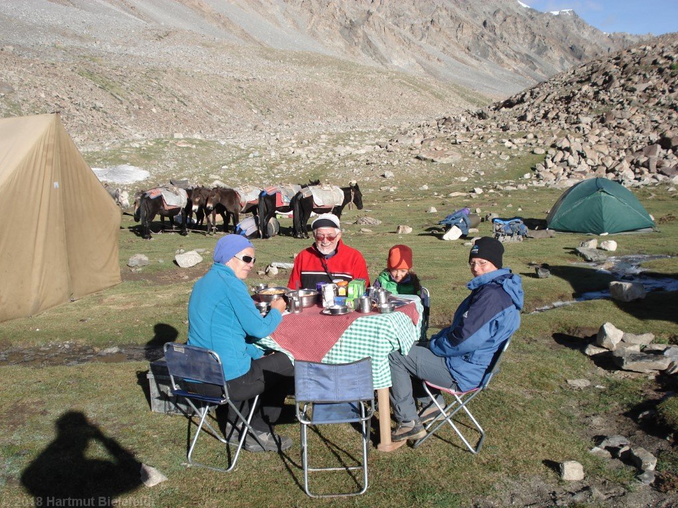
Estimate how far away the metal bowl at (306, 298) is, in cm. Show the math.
Edge pixels: (289, 297), (318, 294)
Real size ~ 28.7 cm
Size in pixels = sqrt((318 - 289)**2 + (297 - 294)**2) = 29 px
Focal length ~ 570 px
Distance from the camera = focal length * real size / size in pixels = 570 * 28.7 / 29 = 564.1 cm
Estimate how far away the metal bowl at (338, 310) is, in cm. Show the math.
Edge pixels: (323, 310), (348, 311)
Real size ~ 22.1 cm
Size in pixels = sqrt((348 - 323)**2 + (311 - 310)**2) = 25 px
Distance from the camera = focal length * real size / size in pixels = 570 * 22.1 / 25 = 503.9 cm
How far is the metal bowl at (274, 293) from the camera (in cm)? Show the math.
Edge pixels: (257, 300), (285, 287)
Real size ~ 32.2 cm
Size in pixels = sqrt((285 - 257)**2 + (300 - 287)**2) = 31 px
Distance from the camera = focal length * real size / size in pixels = 570 * 32.2 / 31 = 592.1 cm
